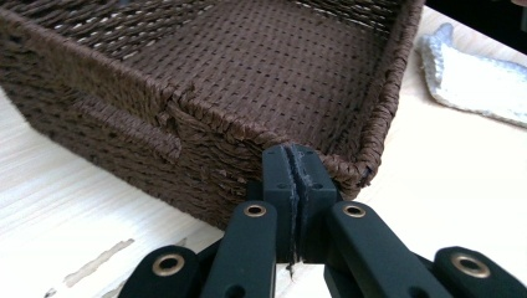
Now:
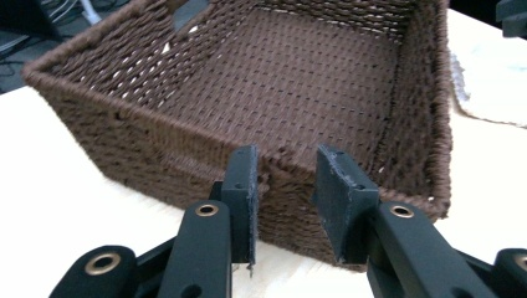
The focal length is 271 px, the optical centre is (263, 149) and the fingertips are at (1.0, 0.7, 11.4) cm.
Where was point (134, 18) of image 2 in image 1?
out of view
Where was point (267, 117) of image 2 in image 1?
[228, 91]
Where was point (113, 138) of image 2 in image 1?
[22, 72]
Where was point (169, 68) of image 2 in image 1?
[128, 25]
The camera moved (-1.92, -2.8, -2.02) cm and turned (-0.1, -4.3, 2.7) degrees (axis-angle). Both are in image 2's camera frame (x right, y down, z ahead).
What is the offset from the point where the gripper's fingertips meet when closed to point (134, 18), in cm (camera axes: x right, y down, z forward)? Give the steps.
Match in image 1: out of view, so can't triangulate
Depth ≈ 24.2 cm
Right of the camera ≈ -11.6 cm
Down from the camera ≈ -11.9 cm
From the fingertips = (right, down, depth) - fingertips = (-11.6, -11.9, 24.2) - (1.0, 0.7, 11.4) = (-12.6, -12.6, 12.8) cm
Would closing now pinch that exact spot? no
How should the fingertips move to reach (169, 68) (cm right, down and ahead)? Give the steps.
Match in image 1: (128, 25)
Lens distortion: small
With the camera's turn undone = (128, 25) rotated by (0.1, 4.3, -2.7) degrees = (147, 34)
Shift in y = 34 - 68 = -34 px
Pixels from centre = 34 - 149 = -115 px
Depth = (focal length * move down - pixels from centre * move ahead) / shift = (271 * (-2.8) - (-115) * (-2.02)) / (-34) = (-758.8 - 232.3) / (-34) = -991.1 / (-34) = 29.2 cm
Right of the camera = (x - centre x) * depth / focal length = (169 - 263) * 29.2 / 271 = -10.1 cm
Down from the camera = (y - centre y) * depth / focal length = (68 - 149) * 29.2 / 271 = -8.7 cm
From the fingertips = (right, down, depth) - fingertips = (-10.1, -8.7, 29.2) - (1.0, 0.7, 11.4) = (-11.1, -9.4, 17.8) cm
Would closing now pinch that exact spot? no
